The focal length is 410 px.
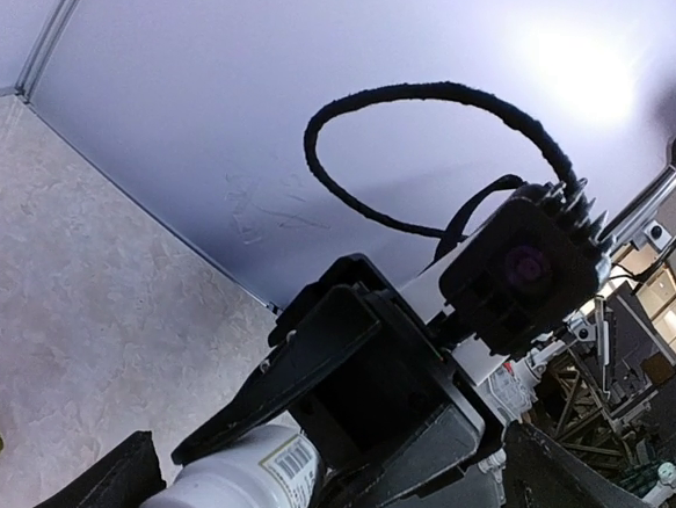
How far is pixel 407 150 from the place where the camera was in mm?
627

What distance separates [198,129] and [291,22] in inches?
9.03

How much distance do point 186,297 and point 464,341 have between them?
47.1 cm

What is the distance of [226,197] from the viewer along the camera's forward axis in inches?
26.67

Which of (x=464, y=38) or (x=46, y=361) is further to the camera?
(x=464, y=38)

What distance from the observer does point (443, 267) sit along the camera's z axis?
0.504ft

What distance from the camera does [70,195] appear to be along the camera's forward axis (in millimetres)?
495

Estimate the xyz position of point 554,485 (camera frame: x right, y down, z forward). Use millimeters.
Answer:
(46, 48, 68)

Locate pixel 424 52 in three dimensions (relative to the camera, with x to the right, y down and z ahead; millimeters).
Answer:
(132, -302, 558)

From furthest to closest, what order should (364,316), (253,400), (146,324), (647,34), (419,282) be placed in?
(647,34), (146,324), (419,282), (364,316), (253,400)

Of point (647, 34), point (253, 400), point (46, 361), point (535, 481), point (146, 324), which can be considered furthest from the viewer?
point (647, 34)

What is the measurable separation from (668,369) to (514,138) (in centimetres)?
356.3

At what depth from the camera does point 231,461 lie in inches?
3.50

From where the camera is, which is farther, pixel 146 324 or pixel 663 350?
pixel 663 350

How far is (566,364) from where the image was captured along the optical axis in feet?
12.035

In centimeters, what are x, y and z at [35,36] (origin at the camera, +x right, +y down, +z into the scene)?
(-53.4, -38.7, 51.4)

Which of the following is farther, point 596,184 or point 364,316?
point 596,184

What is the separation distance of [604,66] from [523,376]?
1057mm

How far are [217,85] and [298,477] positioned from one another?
624 millimetres

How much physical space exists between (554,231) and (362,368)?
0.280 feet

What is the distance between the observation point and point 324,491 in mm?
109

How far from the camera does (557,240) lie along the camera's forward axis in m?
0.092

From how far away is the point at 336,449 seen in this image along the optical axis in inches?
5.98
